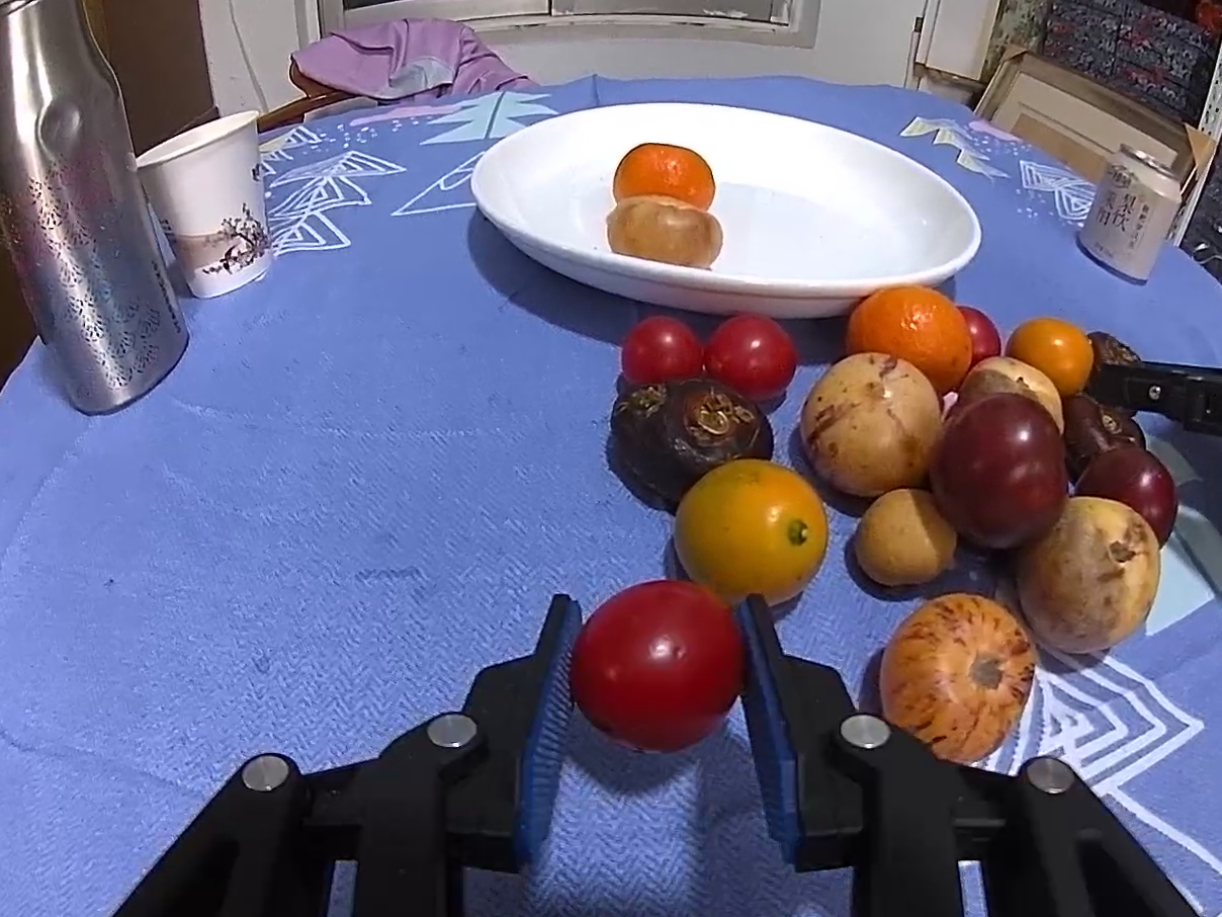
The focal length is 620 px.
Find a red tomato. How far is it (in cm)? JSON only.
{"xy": [657, 664], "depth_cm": 9.9}
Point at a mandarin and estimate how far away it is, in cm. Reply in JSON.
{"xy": [665, 174], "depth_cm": 25.7}
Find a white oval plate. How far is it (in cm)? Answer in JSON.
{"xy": [858, 239], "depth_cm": 30.5}
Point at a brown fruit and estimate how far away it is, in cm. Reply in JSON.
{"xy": [665, 231], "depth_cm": 22.1}
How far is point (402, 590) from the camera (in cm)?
15.5
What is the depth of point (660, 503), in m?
0.181
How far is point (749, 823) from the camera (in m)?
0.119
